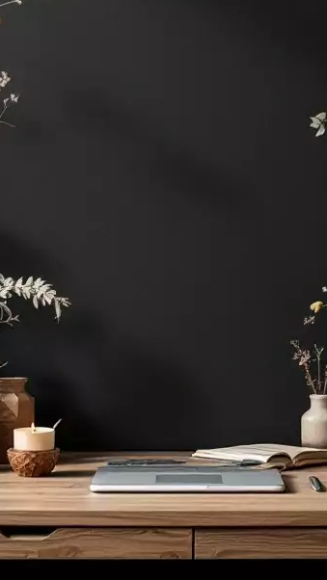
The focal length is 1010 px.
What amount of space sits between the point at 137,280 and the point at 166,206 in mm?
220

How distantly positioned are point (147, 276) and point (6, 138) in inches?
21.6

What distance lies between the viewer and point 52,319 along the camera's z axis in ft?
9.22

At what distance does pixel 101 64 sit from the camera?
2.79 meters

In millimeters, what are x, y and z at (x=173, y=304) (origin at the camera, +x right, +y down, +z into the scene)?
(27, 41, 2795)

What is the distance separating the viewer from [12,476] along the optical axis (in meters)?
2.42

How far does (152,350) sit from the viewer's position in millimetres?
2803

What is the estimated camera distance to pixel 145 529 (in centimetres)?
207

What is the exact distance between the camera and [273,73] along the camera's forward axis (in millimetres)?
2772

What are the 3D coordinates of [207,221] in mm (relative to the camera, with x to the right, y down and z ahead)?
(122, -190, 2792)

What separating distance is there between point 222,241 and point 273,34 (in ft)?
1.95

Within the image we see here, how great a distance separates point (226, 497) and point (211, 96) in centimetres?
115

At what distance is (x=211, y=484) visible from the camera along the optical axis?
2.22 m

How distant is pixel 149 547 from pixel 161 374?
2.59 ft

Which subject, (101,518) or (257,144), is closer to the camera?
(101,518)

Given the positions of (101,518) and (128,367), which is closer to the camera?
(101,518)

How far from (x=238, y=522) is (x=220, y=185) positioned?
1.05m

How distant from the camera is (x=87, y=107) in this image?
110 inches

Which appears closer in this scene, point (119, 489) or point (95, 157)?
point (119, 489)

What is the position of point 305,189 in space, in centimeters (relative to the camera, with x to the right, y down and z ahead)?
(39, -28, 278)

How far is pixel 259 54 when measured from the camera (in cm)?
277
